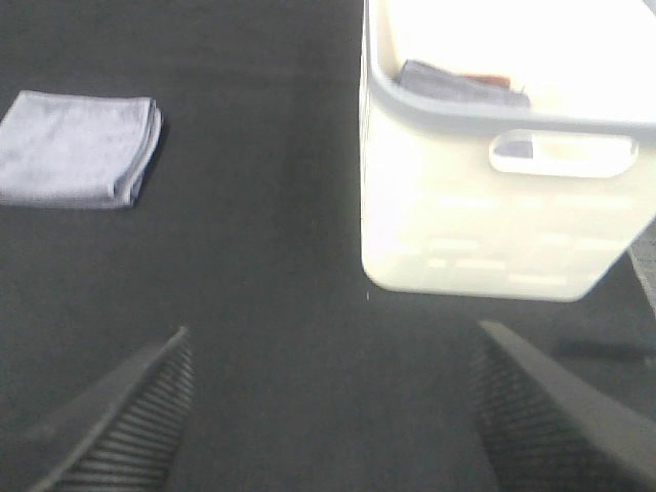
Depth reading at the white basket @ (492, 226)? Give it in meters. Roughly is fine. Number only.
Answer:
0.39
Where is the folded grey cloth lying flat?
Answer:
On the dark surface, left of the white bin
depth of pixel (426, 241)
Give it in meters. Roughly is fine. Number only.
Answer:
0.41
What's the distance to pixel (263, 154) from the camera position? Give it in meters. Roughly is fine. Number only.
Answer:
0.59
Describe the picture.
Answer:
A folded grey cloth lies on a dark surface to the left of a white plastic bin with more fabric inside, with blurry ridged gripper fingers at the bottom.
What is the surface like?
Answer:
Dark, nearly black, and flat
